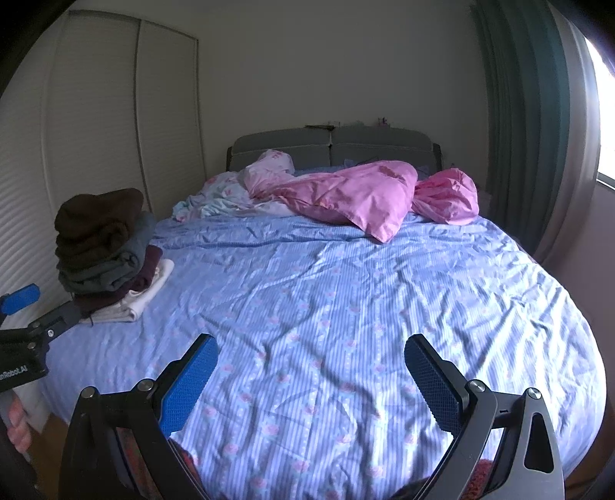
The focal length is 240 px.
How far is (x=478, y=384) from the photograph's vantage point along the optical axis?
0.203 feet

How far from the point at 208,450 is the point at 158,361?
0.687ft

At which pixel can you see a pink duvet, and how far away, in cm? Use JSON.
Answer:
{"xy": [354, 196], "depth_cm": 75.6}

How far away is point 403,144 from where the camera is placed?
5.592 feet

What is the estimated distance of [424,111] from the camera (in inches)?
65.23

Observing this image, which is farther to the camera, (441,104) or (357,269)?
(441,104)

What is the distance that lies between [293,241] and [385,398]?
53.2 cm

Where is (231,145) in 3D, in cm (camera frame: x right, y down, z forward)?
(-81.0, -120.6, 209.8)

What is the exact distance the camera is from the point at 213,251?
0.728 m

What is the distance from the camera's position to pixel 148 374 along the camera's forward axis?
1.115ft

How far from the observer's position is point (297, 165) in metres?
1.812

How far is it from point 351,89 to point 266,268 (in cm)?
198.1

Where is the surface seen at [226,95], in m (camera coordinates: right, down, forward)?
(-0.860, -1.704, 1.838)

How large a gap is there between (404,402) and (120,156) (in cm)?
198.5

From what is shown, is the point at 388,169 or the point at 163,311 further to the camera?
the point at 388,169

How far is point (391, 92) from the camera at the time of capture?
1.641 meters

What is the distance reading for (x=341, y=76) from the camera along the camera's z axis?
5.399 feet

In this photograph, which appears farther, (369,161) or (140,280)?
(369,161)

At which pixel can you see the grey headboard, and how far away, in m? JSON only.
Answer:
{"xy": [331, 144], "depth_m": 1.808}
